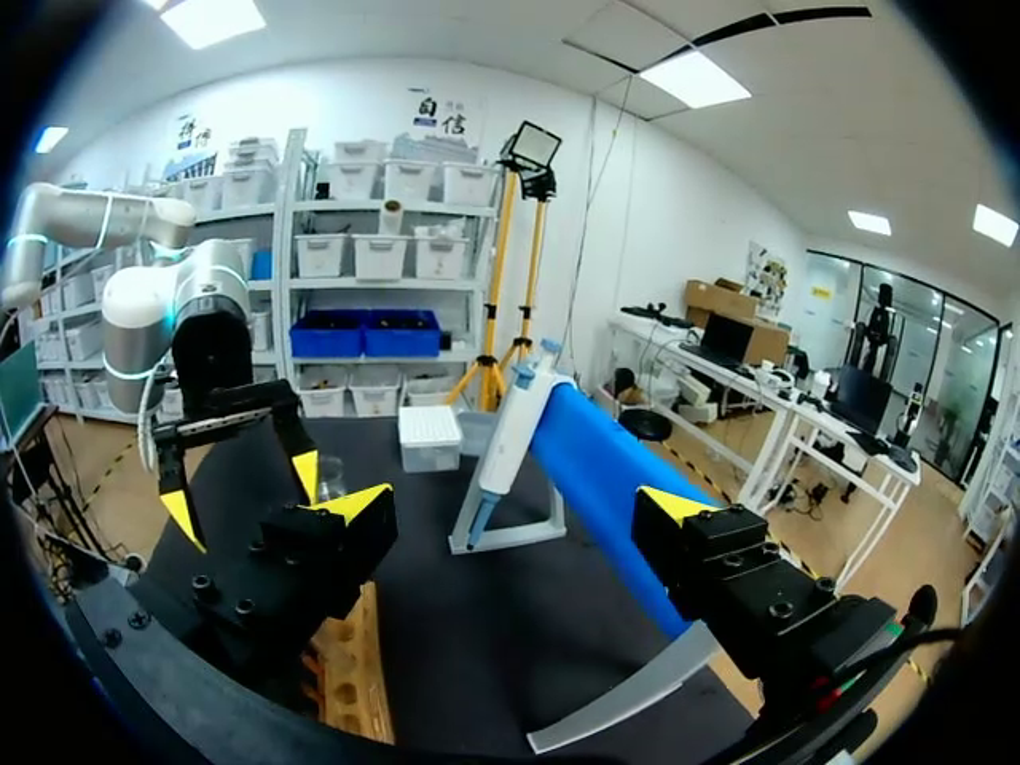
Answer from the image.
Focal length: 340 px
How wide is the white tip box near 427,439, for grasping purposes? Answer: About 10.8 cm
what is distance between the pipette near 513,421 and the stand near 557,518 Answer: About 23.2 cm
depth of the pipette near 513,421 Answer: About 27.6 cm
Check which of the stand near 557,518 and the white tip box near 427,439 is farther from the camera. Answer: The white tip box
